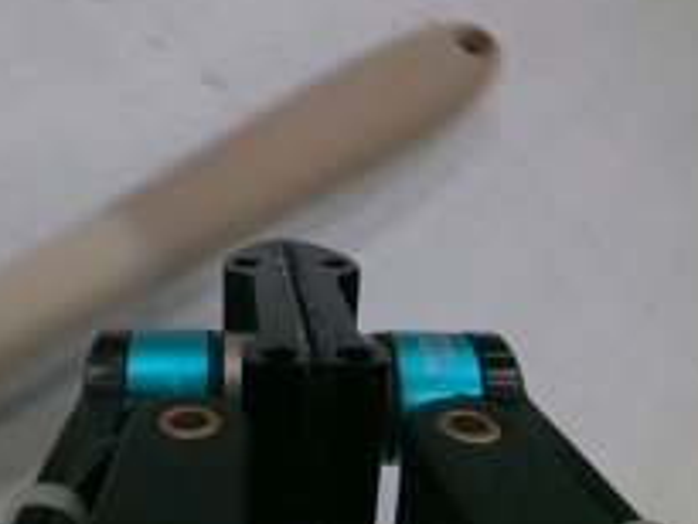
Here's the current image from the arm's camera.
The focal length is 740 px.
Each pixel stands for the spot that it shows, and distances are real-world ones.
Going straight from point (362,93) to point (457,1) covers 5.8 cm.
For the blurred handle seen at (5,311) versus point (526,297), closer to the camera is the blurred handle seen at (5,311).
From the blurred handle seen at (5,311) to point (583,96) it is 17.7 cm.
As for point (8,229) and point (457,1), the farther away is point (457,1).
